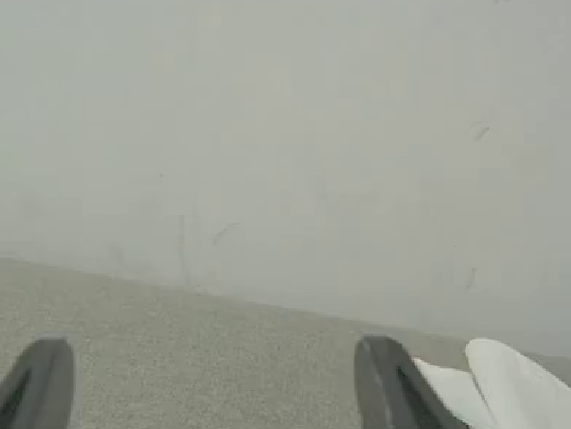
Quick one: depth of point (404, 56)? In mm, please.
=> About 593 mm.
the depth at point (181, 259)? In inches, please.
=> About 26.7 in.
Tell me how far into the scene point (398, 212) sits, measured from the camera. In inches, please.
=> About 25.4 in.
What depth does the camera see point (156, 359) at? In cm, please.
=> About 40.2 cm.
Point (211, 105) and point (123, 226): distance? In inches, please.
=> About 5.8 in.
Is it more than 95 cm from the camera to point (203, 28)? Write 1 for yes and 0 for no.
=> 0
